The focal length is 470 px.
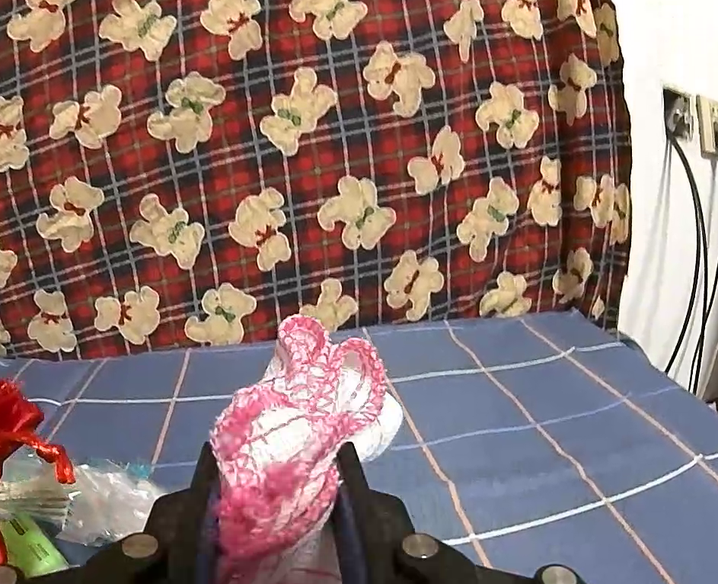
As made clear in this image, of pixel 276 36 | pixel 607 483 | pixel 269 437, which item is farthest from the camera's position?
pixel 276 36

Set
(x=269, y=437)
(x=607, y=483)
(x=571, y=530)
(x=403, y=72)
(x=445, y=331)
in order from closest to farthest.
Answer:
(x=269, y=437) → (x=571, y=530) → (x=607, y=483) → (x=403, y=72) → (x=445, y=331)

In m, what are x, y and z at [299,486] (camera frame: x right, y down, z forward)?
(-0.013, 0.044, 0.099)

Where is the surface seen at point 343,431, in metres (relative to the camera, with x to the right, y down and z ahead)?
(-0.004, 0.037, 0.122)

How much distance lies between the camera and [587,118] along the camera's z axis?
451 millimetres

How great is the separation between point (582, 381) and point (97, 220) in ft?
1.524

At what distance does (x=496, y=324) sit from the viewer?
0.494m

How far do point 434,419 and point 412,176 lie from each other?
241 mm

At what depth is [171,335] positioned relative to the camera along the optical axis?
0.454 metres

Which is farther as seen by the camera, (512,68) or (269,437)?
(512,68)

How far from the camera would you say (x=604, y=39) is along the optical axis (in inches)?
16.69

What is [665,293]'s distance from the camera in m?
0.581

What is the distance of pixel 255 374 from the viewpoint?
1.308 feet

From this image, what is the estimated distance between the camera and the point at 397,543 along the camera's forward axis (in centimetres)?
8.0

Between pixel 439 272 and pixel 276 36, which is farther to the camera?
pixel 439 272

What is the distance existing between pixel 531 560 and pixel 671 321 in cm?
56.6

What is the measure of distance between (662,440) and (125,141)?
508 millimetres

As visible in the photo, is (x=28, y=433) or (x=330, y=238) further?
(x=330, y=238)

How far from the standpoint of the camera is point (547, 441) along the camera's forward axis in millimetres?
293

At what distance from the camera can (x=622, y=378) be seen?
0.366 meters

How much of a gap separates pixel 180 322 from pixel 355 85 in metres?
0.297

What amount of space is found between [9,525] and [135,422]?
154 mm

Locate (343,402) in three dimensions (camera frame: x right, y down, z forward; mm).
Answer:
(-4, 31, 131)
